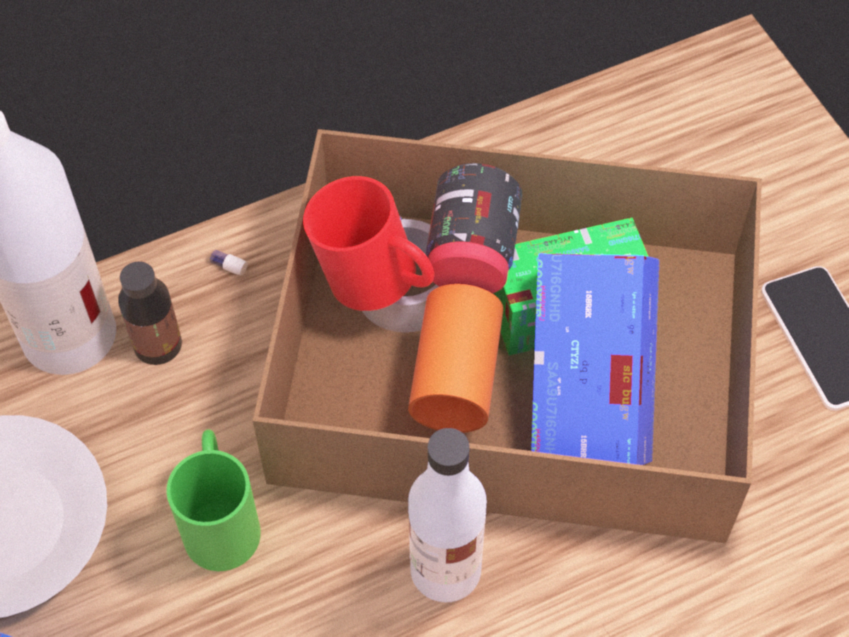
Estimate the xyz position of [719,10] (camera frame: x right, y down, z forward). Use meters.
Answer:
(0.528, -0.551, 2.731)

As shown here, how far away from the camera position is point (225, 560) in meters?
1.275

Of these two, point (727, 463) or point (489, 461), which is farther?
point (727, 463)

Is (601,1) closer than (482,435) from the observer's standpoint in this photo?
No

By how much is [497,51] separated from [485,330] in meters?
1.465

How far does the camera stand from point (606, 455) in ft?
4.143

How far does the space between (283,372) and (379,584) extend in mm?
201

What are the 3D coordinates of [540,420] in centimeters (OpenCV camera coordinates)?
(9.7, 8.5, 128.3)

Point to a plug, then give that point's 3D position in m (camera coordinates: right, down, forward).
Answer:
[228, 262], at (-0.184, -0.053, 1.438)

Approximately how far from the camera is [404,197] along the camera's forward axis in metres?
1.450

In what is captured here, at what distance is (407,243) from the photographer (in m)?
1.277

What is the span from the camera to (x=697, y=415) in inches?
53.72

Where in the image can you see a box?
(596,357)

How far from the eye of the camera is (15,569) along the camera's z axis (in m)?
1.289

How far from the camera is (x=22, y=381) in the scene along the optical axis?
4.553 ft

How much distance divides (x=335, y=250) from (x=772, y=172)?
0.487 metres

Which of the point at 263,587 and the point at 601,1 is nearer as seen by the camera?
the point at 263,587

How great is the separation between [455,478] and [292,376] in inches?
12.37

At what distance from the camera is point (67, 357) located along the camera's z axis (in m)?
1.366
